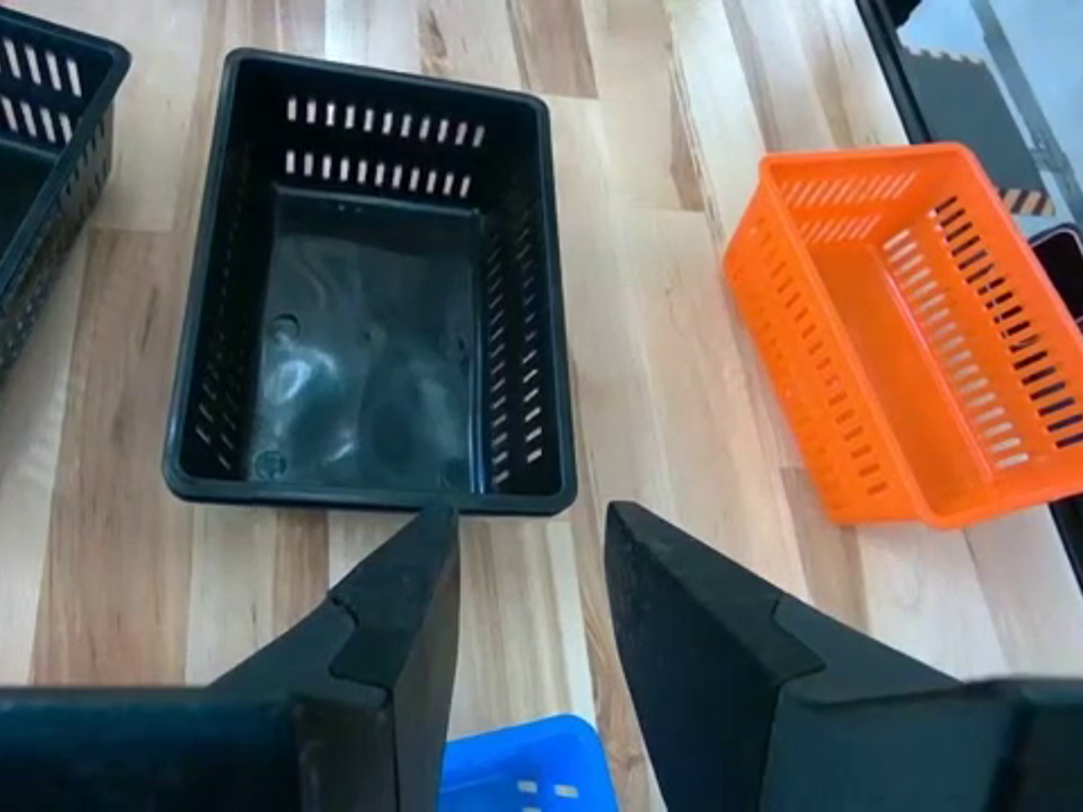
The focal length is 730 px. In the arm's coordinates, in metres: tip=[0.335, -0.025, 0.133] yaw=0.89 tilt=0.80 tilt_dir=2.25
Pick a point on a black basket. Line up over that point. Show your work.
Black basket: pixel (371, 391)
Where the gripper would land: (412, 652)
Gap right in the image ≈ -0.020 m
Gap up in the image ≈ 0.092 m
Image right, in the arm's axes = (cos(yaw), sin(yaw)) = (cos(0.89), sin(0.89)) = (0.629, 0.777)
Image up, in the arm's axes = (-sin(yaw), cos(yaw)) = (-0.777, 0.629)
Move = gap right × image right + gap up × image up = -0.020 × (0.629, 0.777) + 0.092 × (-0.777, 0.629) = (-0.084, 0.042) m
New position = tip + move = (0.335, -0.025) + (-0.084, 0.042) = (0.251, 0.017) m
Distance to move = √((-0.084)² + 0.042²) = 0.094 m
Lined up to begin with (within 0.02 m)? 0.094 ≥ 0.02, so no
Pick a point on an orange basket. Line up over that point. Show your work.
Orange basket: pixel (953, 407)
Where the gripper would land: (412, 652)
Gap right in the image ≈ 0.243 m
Gap up in the image ≈ 0.112 m
Image right, in the arm's axes = (cos(yaw), sin(yaw)) = (cos(0.89), sin(0.89)) = (0.629, 0.777)
Image up, in the arm's axes = (-sin(yaw), cos(yaw)) = (-0.777, 0.629)
Move = gap right × image right + gap up × image up = 0.243 × (0.629, 0.777) + 0.112 × (-0.777, 0.629) = (0.066, 0.259) m
New position = tip + move = (0.335, -0.025) + (0.066, 0.259) = (0.401, 0.234) m
Distance to move = √(0.066² + 0.259²) = 0.267 m
Lined up to begin with (within 0.02 m)? 0.267 ≥ 0.02, so no
